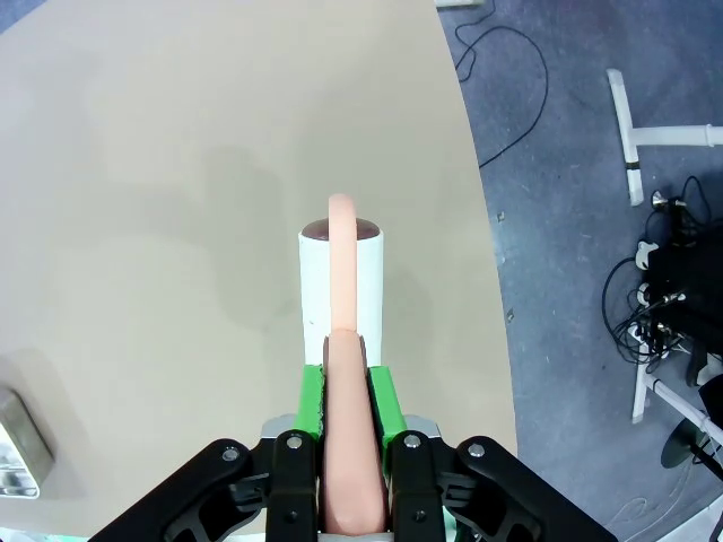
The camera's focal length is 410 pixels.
(1) Along the viewing direction, how far away is the pink-handled lint roller at (x=341, y=272)? Reply in plain English.
Solution: The range from the camera to the pink-handled lint roller at (x=341, y=272) is 16.5 cm.
(2) depth of pixel (x=16, y=230)
Reply in plain English.
Solution: From the viewpoint of this photo, pixel (x=16, y=230) is 29.1 cm away.
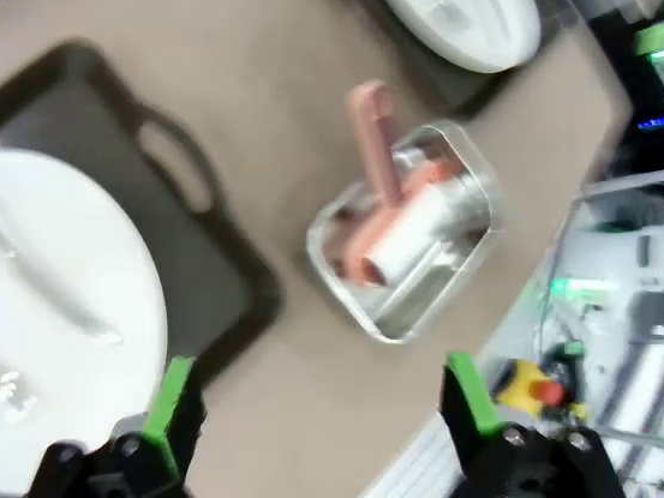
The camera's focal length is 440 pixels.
(3) Along the viewing direction, how far away is the plate at (x=28, y=312)? Reply in plain English.
Solution: The range from the camera to the plate at (x=28, y=312) is 26.3 cm.
(4) depth of pixel (x=21, y=227)
Reply in plain English.
Solution: From the viewpoint of this photo, pixel (x=21, y=227) is 26.0 cm away.
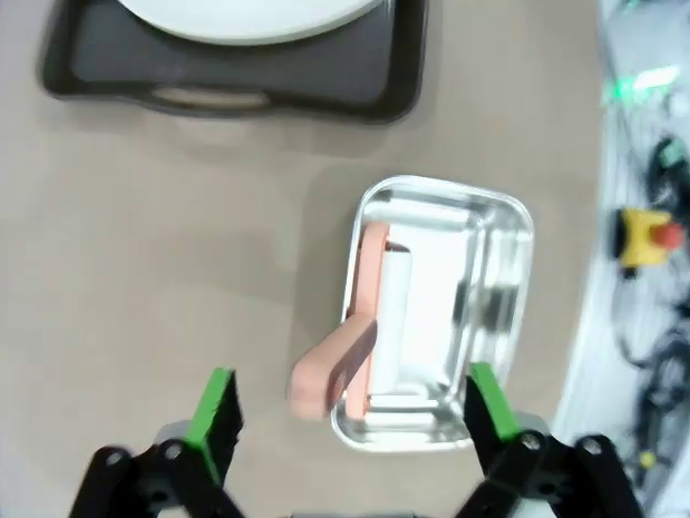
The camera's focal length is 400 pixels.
(5) Along the viewing direction, how far away is pixel (x=569, y=23)? Reply in plain English.
Solution: The range from the camera to pixel (x=569, y=23) is 30.2 cm.
(6) depth of pixel (x=0, y=185)
Reply in plain English.
Solution: From the viewpoint of this photo, pixel (x=0, y=185) is 24.3 cm away.
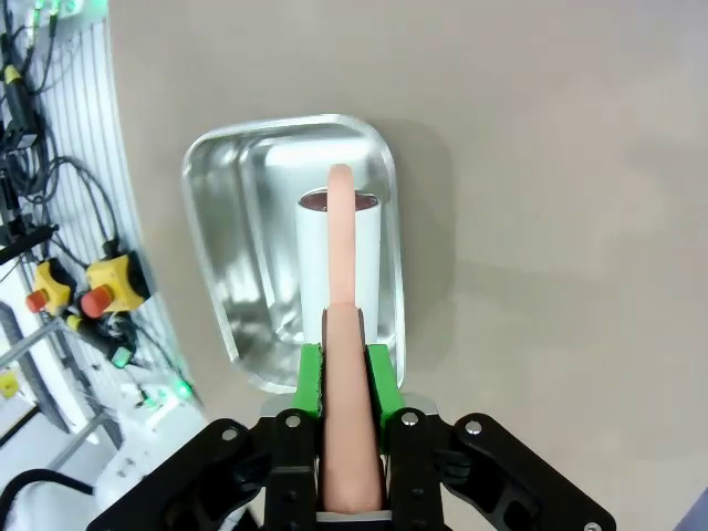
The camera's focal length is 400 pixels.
(7) Along the viewing direction, how far away is the pink handle at (x=344, y=278)? Reply in plain English.
Solution: The range from the camera to the pink handle at (x=344, y=278) is 17.0 cm.
(8) depth of pixel (x=540, y=254)
Reply in plain English.
Solution: From the viewpoint of this photo, pixel (x=540, y=254) is 24.1 cm away.
